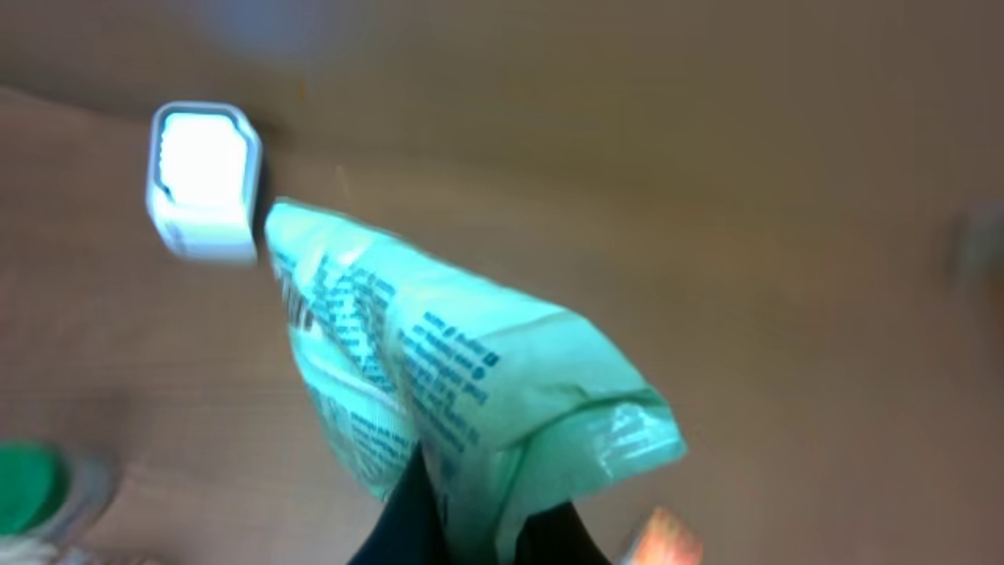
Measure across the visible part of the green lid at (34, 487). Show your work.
Actual size ≈ 5.4 cm
Edge pixels: (34, 444), (34, 524)
Size in pixels = 524 - 444 = 80 px
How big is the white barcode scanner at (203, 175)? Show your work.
Actual size ≈ 15.7 cm
Edge pixels: (199, 259), (207, 103)
Size in pixels = sqrt((207 - 199)^2 + (259 - 103)^2) = 156 px
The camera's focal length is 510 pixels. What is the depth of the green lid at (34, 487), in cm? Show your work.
Depth = focal length * actual size / size in pixels = 510 * 5.4 / 80 = 34.4 cm
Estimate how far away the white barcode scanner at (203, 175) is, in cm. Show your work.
Depth = focal length * actual size / size in pixels = 510 * 15.7 / 156 = 51.3 cm
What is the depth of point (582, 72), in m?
0.48
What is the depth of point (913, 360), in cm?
55.5
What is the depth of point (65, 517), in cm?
38.2
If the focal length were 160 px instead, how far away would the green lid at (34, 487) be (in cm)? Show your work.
Depth = focal length * actual size / size in pixels = 160 * 5.4 / 80 = 10.8 cm
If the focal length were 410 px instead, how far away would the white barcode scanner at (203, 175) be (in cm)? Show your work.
Depth = focal length * actual size / size in pixels = 410 * 15.7 / 156 = 41.3 cm
